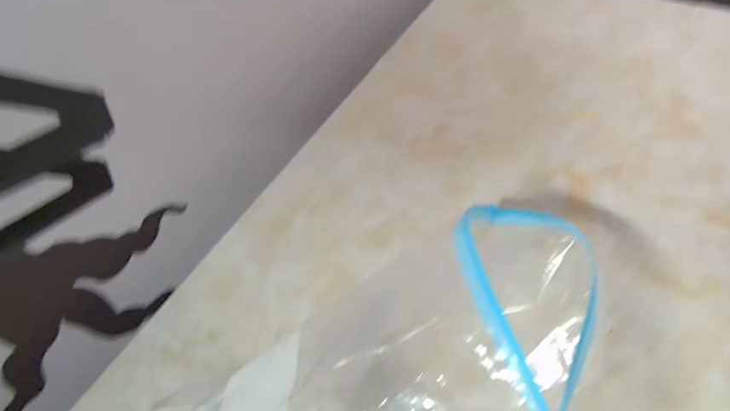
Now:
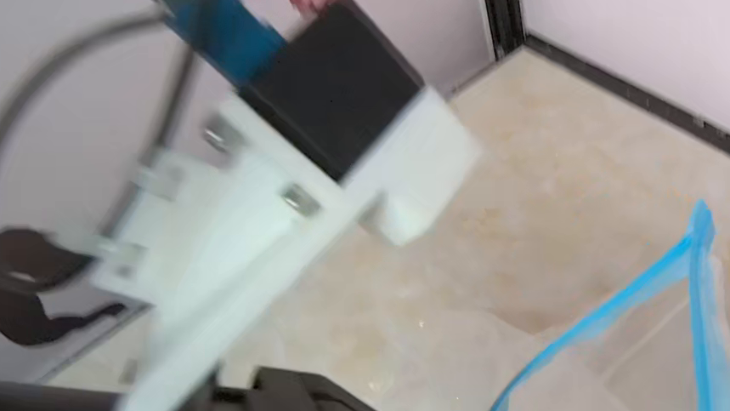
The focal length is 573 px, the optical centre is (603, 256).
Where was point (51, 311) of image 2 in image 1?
[119, 307]
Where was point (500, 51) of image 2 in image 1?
out of view
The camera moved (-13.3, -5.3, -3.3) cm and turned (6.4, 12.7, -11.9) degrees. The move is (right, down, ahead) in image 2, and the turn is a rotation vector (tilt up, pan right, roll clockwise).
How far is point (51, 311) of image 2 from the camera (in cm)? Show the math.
Match in image 1: (119, 307)
Lens distortion: small
With the camera's turn undone = (119, 307) rotated by (-6.4, -12.7, 11.9) degrees = (-167, 249)
Disparity in x = -167 - 51 = -218 px
Pixels from centre = -167 - 603 = -770 px
Depth = (focal length · move right - pixels from centre · move ahead) / disparity = (573 · (-13.3) - (-770) · (-3.3)) / (-218) = (-7620.9 - 2541) / (-218) = -10161.9 / (-218) = 46.6 cm
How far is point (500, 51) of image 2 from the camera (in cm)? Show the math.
Match in image 1: out of view, so can't triangulate
Estimated depth ≈ 70.5 cm
